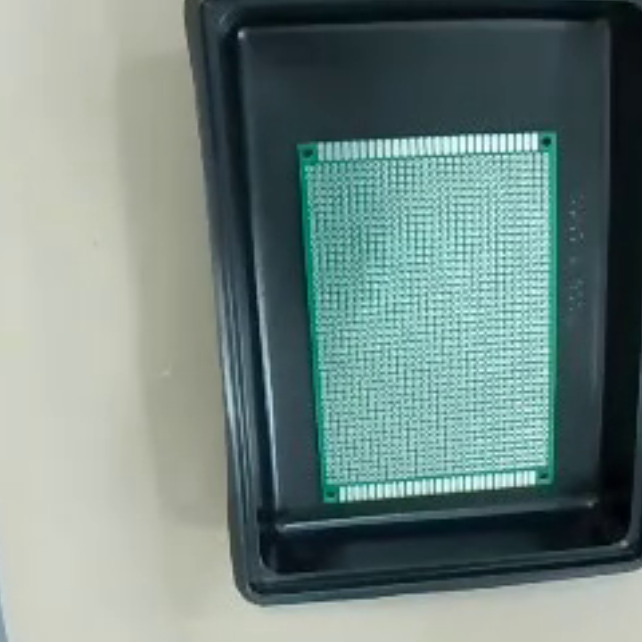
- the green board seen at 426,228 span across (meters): 0.08
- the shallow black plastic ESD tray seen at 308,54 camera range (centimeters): 27
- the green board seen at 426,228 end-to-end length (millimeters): 119
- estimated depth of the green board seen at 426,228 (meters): 0.29
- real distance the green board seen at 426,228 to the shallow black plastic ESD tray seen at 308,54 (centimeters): 6
